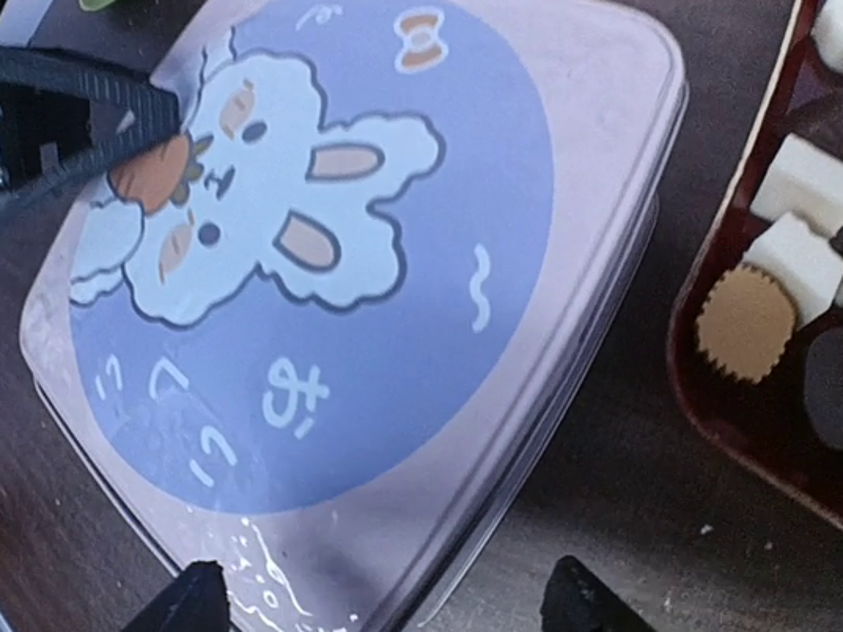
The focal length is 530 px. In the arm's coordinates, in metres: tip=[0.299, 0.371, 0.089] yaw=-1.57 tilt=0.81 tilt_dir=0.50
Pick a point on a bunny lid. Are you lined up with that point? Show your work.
Bunny lid: pixel (305, 323)
Where the gripper would land if it went straight down: (396, 582)
Gap right in the picture ≈ -0.021 m
Gap up in the picture ≈ 0.057 m
Picture right, in the arm's axes = (cos(yaw), sin(yaw)) = (cos(-1.57), sin(-1.57)) = (0.001, -1.000)
Picture up, in the arm's axes = (-sin(yaw), cos(yaw)) = (1.000, 0.001)
Move = gap right × picture right + gap up × picture up = -0.021 × (0.001, -1.000) + 0.057 × (1.000, 0.001) = (0.057, 0.021) m
Goal = tip + move = (0.299, 0.371) + (0.057, 0.021) = (0.356, 0.392) m
Length of the move = √(0.057² + 0.021²) = 0.061 m
Lined up (within 0.02 m)? 0.061 ≥ 0.02, so no
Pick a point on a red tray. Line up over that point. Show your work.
Red tray: pixel (755, 422)
Where the gripper would land if it went straight down: (396, 582)
Gap right in the picture ≈ 0.083 m
Gap up in the picture ≈ 0.028 m
Picture right, in the arm's axes = (cos(yaw), sin(yaw)) = (cos(-1.57), sin(-1.57)) = (0.001, -1.000)
Picture up, in the arm's axes = (-sin(yaw), cos(yaw)) = (1.000, 0.001)
Move = gap right × picture right + gap up × picture up = 0.083 × (0.001, -1.000) + 0.028 × (1.000, 0.001) = (0.028, -0.083) m
Goal = tip + move = (0.299, 0.371) + (0.028, -0.083) = (0.327, 0.288) m
Length of the move = √(0.028² + (-0.083)²) = 0.088 m
Lined up to begin with (within 0.02 m)? 0.088 ≥ 0.02, so no
